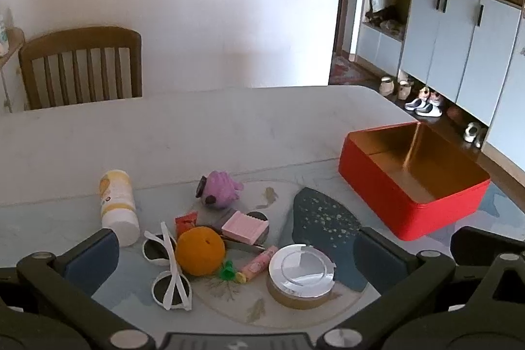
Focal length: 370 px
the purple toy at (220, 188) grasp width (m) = 0.05
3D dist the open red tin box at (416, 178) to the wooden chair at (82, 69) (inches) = 45
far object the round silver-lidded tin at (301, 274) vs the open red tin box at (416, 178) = open red tin box
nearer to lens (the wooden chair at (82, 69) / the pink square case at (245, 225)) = pink square case
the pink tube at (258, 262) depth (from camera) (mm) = 387
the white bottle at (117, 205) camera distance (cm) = 42
